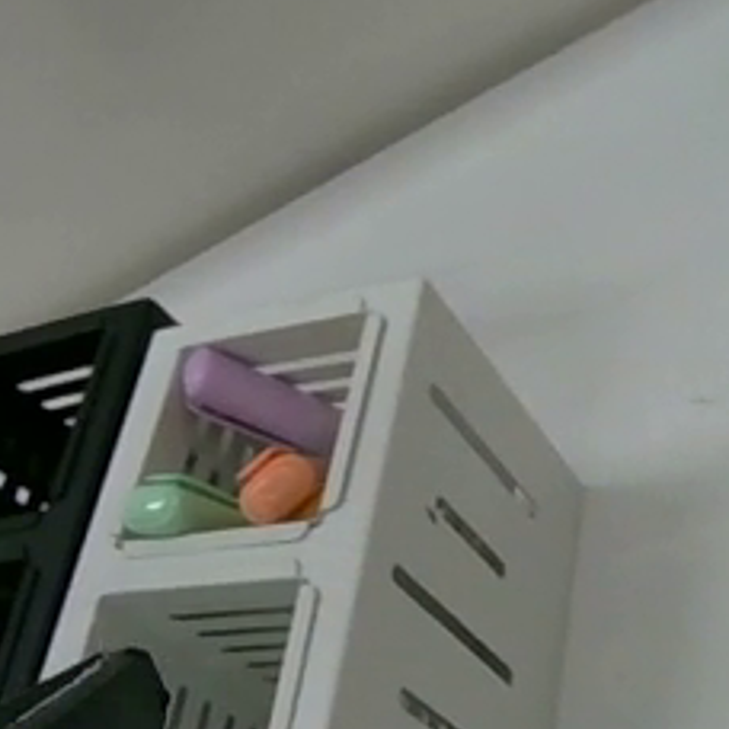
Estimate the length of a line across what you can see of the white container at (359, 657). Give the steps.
Real size ≈ 15.9 cm
Edge pixels: (72, 584), (561, 647)
Size in pixels = √((561 - 72)² + (647 - 584)²) = 493 px
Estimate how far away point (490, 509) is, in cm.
40.3
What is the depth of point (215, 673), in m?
0.406
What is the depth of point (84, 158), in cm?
61.3
